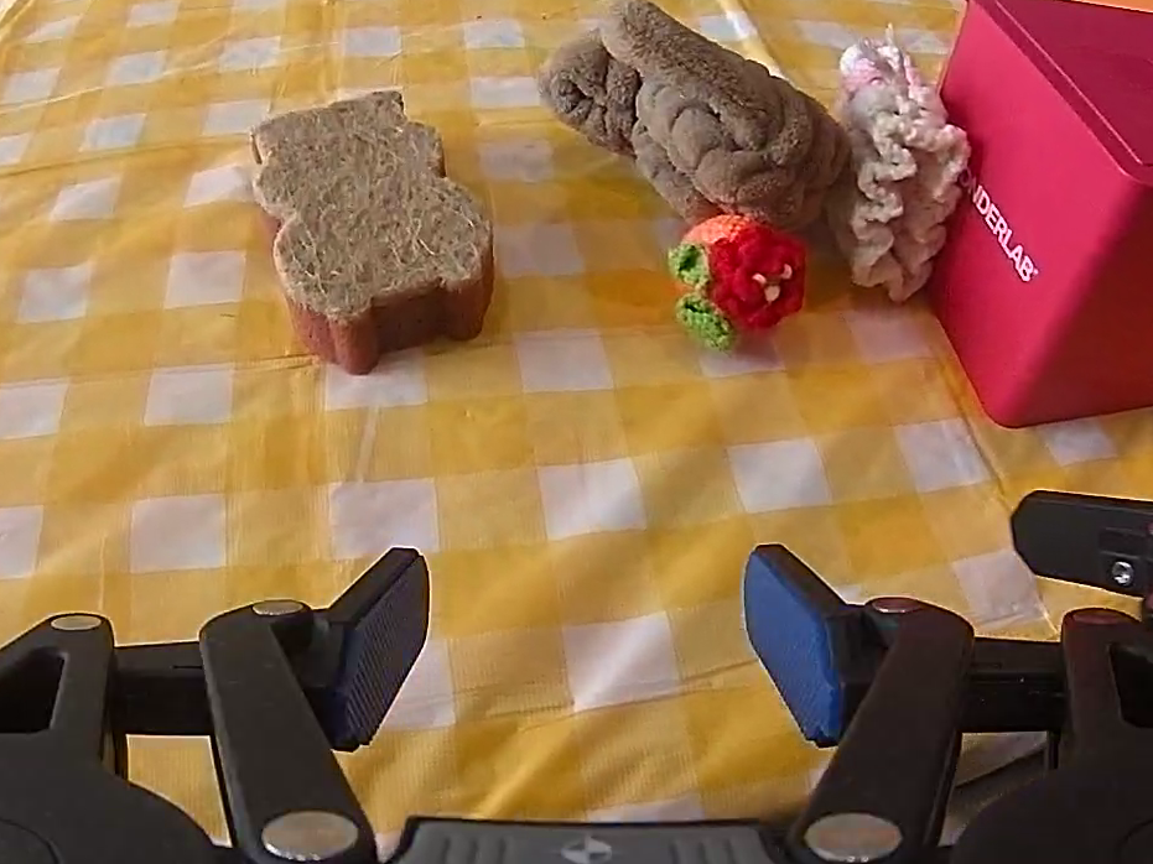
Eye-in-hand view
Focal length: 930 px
(1) From the camera's view, to catch the bear-shaped sponge before it topples sideways into the pink ruffled scrunchie, put the support on its right or left side?
1) right
2) left
Solution: 1) right
(2) If this photo were mirrored by mistake, on which side of the brown knotted plush would the bear-shaped sponge appear, left or right?
1) right
2) left
Solution: 1) right
(3) If the pink ruffled scrunchie and the brown knotted plush swapped places, would the pink ruffled scrunchie end up farther left in the picture?
1) no
2) yes
Solution: 2) yes
(4) If the left arm grips the small red crochet flower seen at x=738, y=276 across its width and the right arm grips the closed red box seen at x=1127, y=213 the same way, which arm's gripper is open narrower, right arm or left arm?
1) left arm
2) right arm
Solution: 1) left arm
